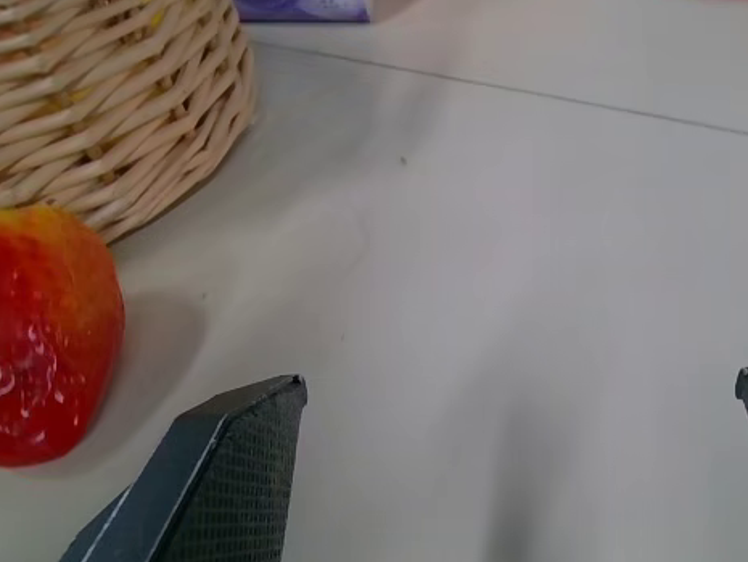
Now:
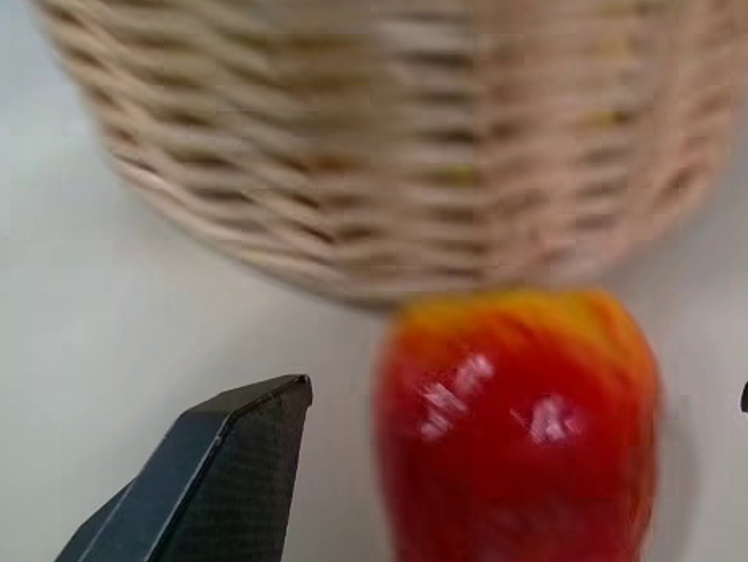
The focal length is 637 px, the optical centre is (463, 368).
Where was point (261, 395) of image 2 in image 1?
on the gripper
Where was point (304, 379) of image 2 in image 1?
on the gripper
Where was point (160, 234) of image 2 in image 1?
out of view
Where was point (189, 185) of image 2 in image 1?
out of view
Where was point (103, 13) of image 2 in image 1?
out of view
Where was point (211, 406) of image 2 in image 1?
on the gripper
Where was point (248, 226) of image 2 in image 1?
out of view
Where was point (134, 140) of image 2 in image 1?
out of view
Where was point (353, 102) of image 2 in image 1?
out of view
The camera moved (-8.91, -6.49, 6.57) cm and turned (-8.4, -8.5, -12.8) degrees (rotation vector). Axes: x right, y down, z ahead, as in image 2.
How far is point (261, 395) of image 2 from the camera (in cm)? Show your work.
In image 1: it moves with the camera, so can't triangulate
Estimated depth ≈ 8.4 cm
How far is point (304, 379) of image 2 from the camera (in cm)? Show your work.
In image 1: it moves with the camera, so can't triangulate
Estimated depth ≈ 9.6 cm
